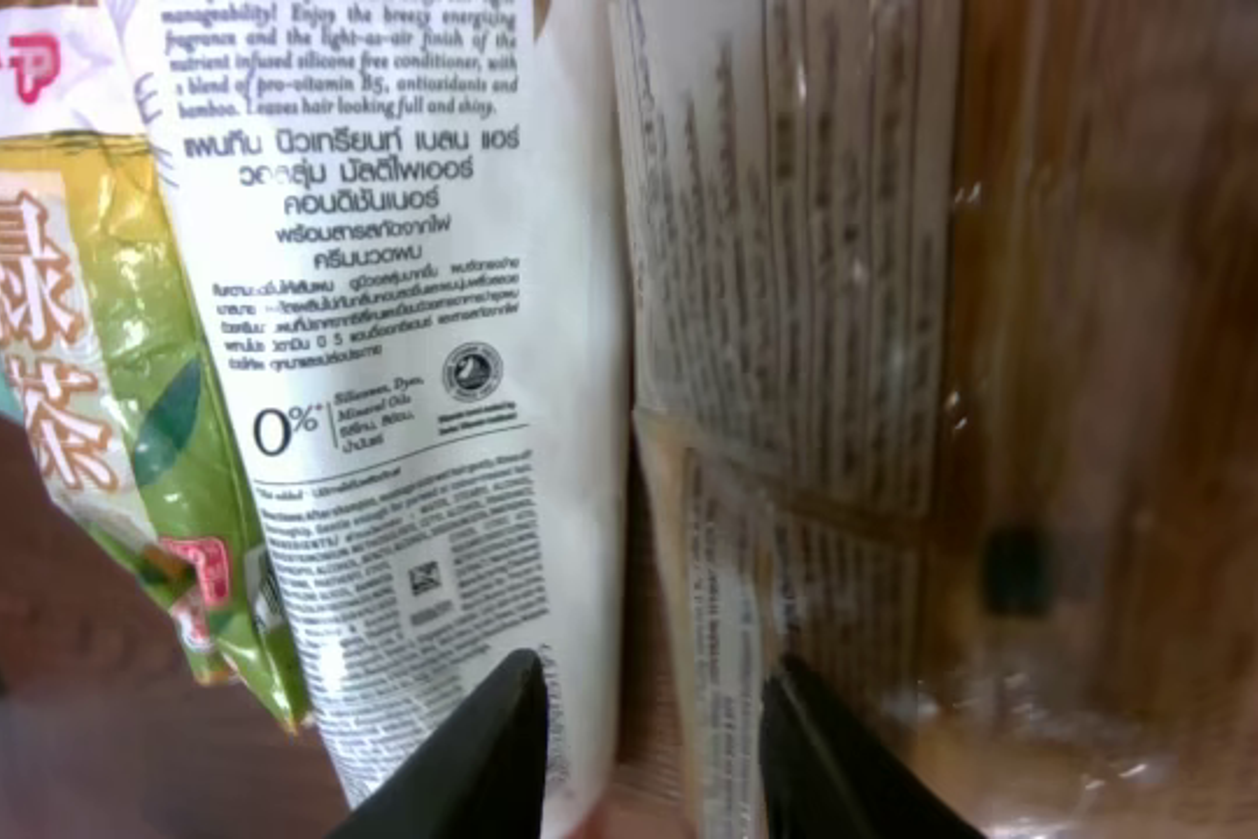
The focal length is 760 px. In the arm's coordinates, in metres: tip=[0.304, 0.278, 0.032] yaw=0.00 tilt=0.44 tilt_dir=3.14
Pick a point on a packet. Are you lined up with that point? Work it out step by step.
Packet: pixel (43, 164)
Spot straight below the gripper: (681, 643)
Error right in the image: about -0.092 m
Error up in the image: about 0.059 m
Image right, in the arm's axes = (cos(yaw), sin(yaw)) = (cos(0.00), sin(0.00)) = (1.000, 0.000)
Image up, in the arm's axes = (-sin(yaw), cos(yaw)) = (0.000, 1.000)
Move = error right * image right + error up * image up = -0.092 * (1.000, 0.000) + 0.059 * (0.000, 1.000) = (-0.092, 0.059) m
Goal = tip + move = (0.304, 0.278) + (-0.092, 0.059) = (0.212, 0.337) m
Distance to move = sqrt((-0.092)^2 + 0.059^2) = 0.109 m
Lined up (within 0.02 m)? 0.109 >= 0.02, so no
